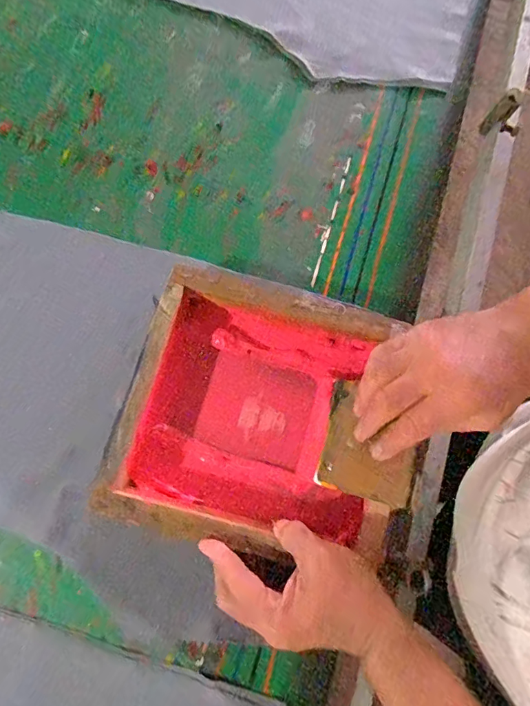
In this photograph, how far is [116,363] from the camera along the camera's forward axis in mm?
481

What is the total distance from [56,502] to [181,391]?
159mm

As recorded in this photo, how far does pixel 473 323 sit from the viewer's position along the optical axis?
356mm

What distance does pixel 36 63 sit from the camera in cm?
54.6

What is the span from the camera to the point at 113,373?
1.570 feet

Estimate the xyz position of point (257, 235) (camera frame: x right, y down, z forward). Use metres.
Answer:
(-0.009, -0.133, 0.514)

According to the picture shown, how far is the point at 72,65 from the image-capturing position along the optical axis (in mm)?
550

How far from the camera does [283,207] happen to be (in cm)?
51.9

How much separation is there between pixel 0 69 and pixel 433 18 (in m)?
0.533

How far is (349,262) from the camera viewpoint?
0.507 metres

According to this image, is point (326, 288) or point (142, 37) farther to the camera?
point (142, 37)

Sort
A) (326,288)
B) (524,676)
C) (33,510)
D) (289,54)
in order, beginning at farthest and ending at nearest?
1. (289,54)
2. (326,288)
3. (33,510)
4. (524,676)

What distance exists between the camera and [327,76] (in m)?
0.552

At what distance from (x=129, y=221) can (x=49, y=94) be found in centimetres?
19.5

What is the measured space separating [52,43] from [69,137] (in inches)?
5.05

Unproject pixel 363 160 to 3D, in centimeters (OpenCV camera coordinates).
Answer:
(11.5, -22.5, 53.0)

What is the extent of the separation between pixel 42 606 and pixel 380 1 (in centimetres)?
78.8

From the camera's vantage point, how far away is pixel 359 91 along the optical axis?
1.798 ft

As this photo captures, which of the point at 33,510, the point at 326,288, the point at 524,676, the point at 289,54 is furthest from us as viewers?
the point at 289,54

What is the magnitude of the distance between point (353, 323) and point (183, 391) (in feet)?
0.598

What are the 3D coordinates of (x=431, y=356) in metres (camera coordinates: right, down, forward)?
(0.130, 0.002, 0.352)

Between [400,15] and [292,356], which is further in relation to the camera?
[400,15]
